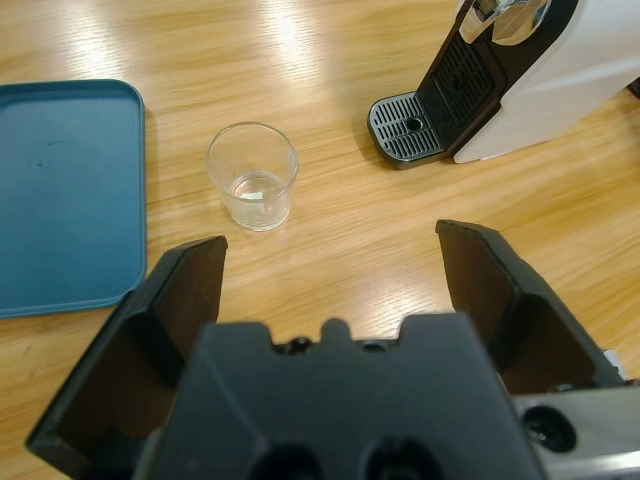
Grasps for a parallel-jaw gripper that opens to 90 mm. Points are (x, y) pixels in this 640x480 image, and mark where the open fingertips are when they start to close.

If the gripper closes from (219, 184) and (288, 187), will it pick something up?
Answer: No

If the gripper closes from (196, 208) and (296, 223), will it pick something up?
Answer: No

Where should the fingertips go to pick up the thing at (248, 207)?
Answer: [[200, 172], [303, 168]]

